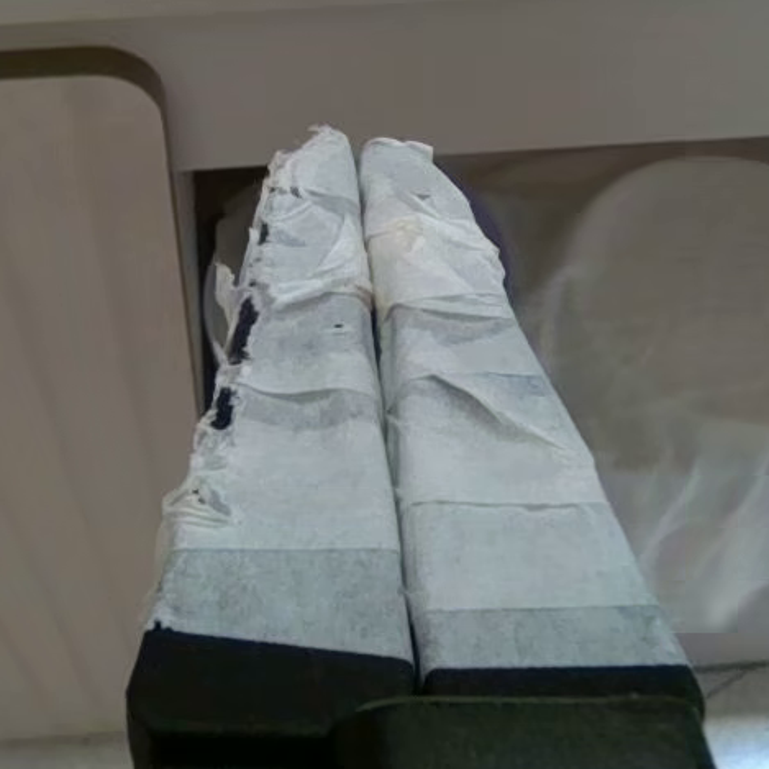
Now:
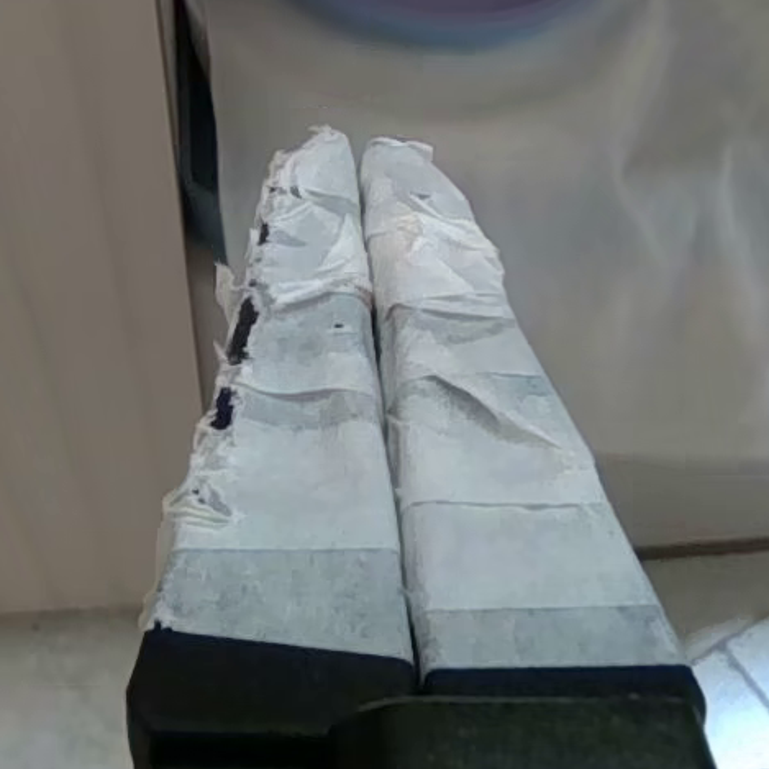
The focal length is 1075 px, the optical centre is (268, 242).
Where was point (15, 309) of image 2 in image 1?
[96, 575]
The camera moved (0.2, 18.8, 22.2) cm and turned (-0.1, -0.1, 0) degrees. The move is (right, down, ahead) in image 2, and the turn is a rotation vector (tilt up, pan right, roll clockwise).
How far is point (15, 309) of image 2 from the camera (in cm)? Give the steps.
Same point in image 1: (96, 575)
Lens distortion: small
Corrected for the turn = (96, 575) rotated by (0.1, 0.1, 0) degrees = (98, 573)
Disparity in y = 573 - 309 = 264 px
Pixels from centre = 573 - 242 = 331 px
Depth = (focal length * move down - pixels from centre * move ahead) / disparity = (1075 * 18.8 - 331 * 22.2) / 264 = (20210 - 7348.2) / 264 = 12861.8 / 264 = 48.7 cm
